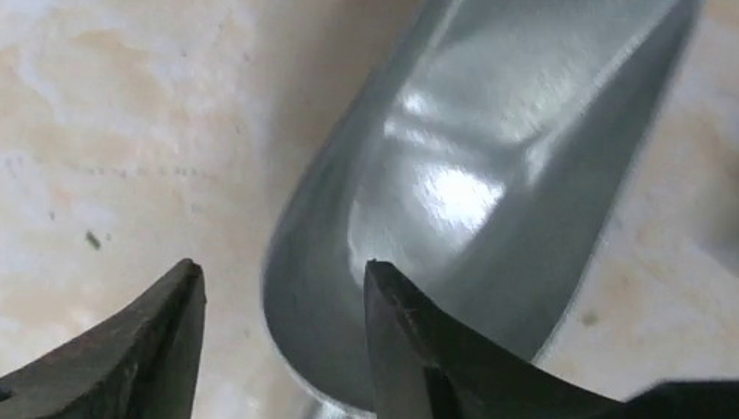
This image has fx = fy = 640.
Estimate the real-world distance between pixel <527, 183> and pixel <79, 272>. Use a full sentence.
The segment joining pixel <527, 183> and pixel <79, 272> has a length of 149 mm.
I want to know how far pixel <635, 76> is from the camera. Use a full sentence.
Pixel <635, 76> lies at roughly 175 mm from the camera.
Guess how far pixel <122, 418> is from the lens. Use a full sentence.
From the viewpoint of this photo, pixel <122, 418> is 79 mm away.
